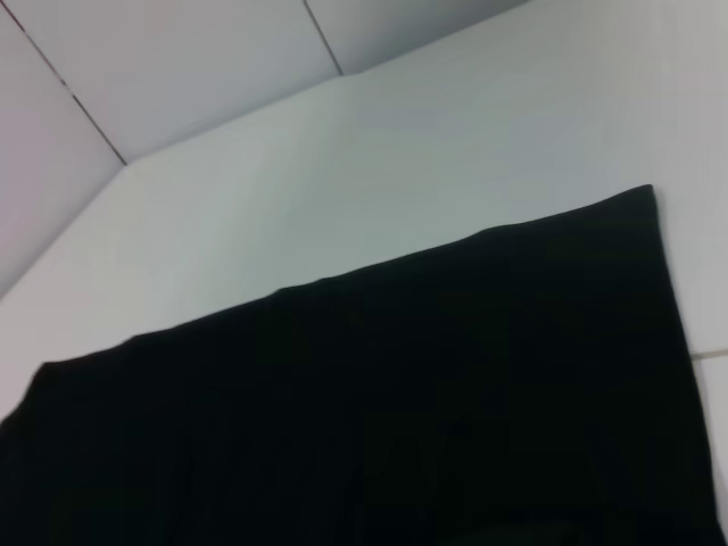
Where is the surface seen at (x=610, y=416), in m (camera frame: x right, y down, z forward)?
(0.104, 0.062, 0.303)

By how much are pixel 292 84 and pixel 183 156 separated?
0.181 metres

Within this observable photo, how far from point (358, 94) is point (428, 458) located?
565 mm

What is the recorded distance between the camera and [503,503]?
295mm

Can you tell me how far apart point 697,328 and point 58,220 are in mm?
860

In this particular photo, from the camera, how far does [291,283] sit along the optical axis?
21.10 inches

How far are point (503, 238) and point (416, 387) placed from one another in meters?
0.124

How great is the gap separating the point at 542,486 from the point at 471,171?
0.299m

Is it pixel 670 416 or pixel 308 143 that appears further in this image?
pixel 308 143

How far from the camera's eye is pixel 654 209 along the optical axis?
394mm

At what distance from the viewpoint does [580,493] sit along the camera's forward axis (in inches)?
11.08

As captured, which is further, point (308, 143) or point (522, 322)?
point (308, 143)

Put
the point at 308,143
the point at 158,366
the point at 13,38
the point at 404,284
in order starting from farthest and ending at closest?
the point at 13,38
the point at 308,143
the point at 158,366
the point at 404,284

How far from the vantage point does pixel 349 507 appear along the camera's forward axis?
13.13 inches

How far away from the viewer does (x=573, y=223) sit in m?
0.419

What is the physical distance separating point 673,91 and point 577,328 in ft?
0.770

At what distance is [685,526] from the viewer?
252 mm

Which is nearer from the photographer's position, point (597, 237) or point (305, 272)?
point (597, 237)

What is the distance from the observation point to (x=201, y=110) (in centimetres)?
97.6

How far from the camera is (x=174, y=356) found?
0.531 metres

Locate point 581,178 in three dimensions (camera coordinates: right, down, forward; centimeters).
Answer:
(13.9, -6.4, 45.8)

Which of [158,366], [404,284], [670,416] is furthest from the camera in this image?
[158,366]

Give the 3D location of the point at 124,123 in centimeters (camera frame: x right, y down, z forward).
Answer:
(-36.0, -22.2, 101.3)
